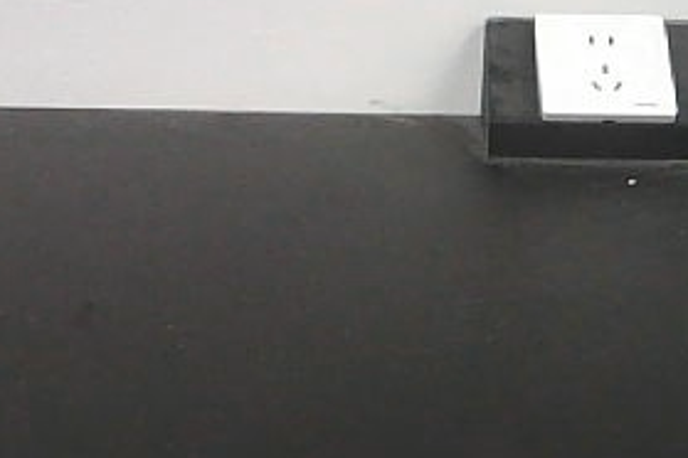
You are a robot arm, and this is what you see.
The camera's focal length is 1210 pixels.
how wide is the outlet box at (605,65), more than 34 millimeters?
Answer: yes
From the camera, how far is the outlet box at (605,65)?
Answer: around 764 millimeters
